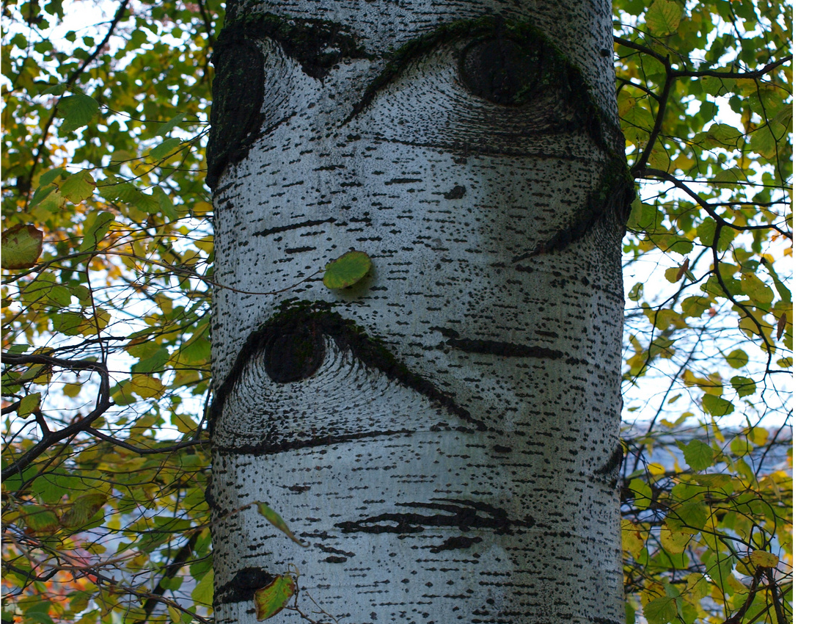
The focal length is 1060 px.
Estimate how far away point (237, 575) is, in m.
0.972
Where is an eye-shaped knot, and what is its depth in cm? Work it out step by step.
Location: (500, 70)
Opposite edges: (459, 62), (540, 76)
Size in the image = sqrt((540 - 459)^2 + (76 - 62)^2) = 82 px
Real size ≈ 7.9 cm
Depth = focal length * real size / size in the image = 1060 * 7.9 / 82 = 102.1 cm
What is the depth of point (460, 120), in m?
1.010
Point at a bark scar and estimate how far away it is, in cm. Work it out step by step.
Location: (439, 518)
Opposite edges: (336, 525), (532, 518)
Size in the image = sqrt((532 - 336)^2 + (525 - 518)^2) = 196 px
Real size ≈ 17.0 cm
Depth = focal length * real size / size in the image = 1060 * 17.0 / 196 = 91.9 cm
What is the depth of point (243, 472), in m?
0.983
